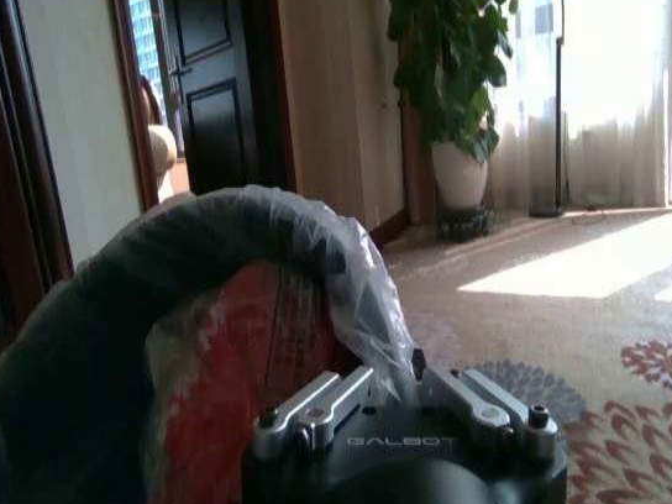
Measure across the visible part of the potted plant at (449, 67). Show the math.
True size ≈ 59.6 cm
Edge pixels: (397, 67), (503, 67)
Size in pixels = 503 − 397 = 106 px
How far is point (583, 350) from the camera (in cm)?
116.0
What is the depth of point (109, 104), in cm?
125.4
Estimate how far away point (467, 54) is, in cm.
200.4
